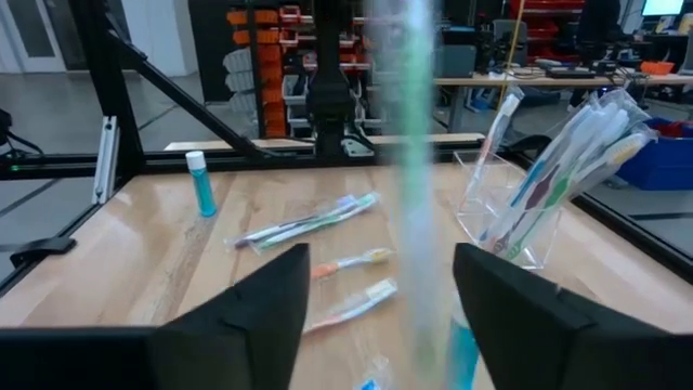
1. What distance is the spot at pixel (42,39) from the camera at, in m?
Roughly 4.566 m.
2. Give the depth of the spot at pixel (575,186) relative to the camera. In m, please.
Roughly 0.343 m.
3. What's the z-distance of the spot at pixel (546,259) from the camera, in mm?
Roughly 408 mm.
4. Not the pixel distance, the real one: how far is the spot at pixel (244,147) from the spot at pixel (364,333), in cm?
Roughly 43.4 cm.
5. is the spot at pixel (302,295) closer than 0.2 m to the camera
Yes.
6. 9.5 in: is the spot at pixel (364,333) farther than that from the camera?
Yes.
